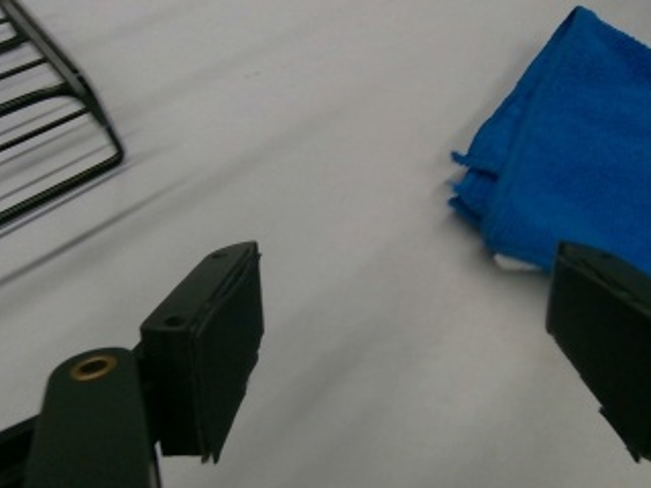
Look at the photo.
The depth of point (383, 293) is 17 centimetres.
In the real scene, point (534, 177) and point (383, 293) are separated by 8 centimetres, point to point.
Between point (25, 102) and point (239, 21), the one more in the foreground is point (25, 102).
The camera's distance to point (517, 263) is greater than its distance to point (639, 407) by 10 centimetres.
The estimated distance from point (639, 407) to point (517, 263) is 10 centimetres.
From the look of it, point (534, 177) is 18 centimetres from the camera.
